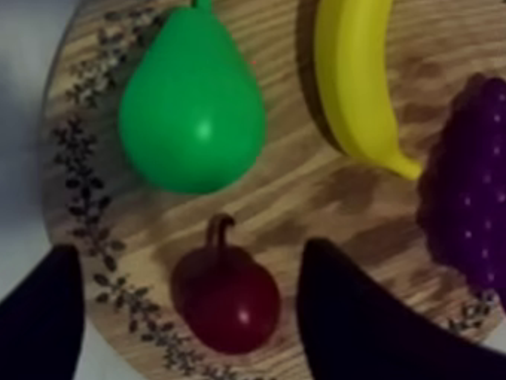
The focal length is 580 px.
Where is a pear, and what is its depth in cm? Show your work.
Location: (192, 105)
Edges: (153, 42), (225, 185)
Span in pixels = √((225 - 153)² + (185 - 42)²) = 160 px
True span ≈ 7.4 cm
Depth = focal length × true span / span in pixels = 580 × 7.4 / 160 = 26.8 cm
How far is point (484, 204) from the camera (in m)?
0.29
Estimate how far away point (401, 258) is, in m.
0.33
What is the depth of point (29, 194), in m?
0.31
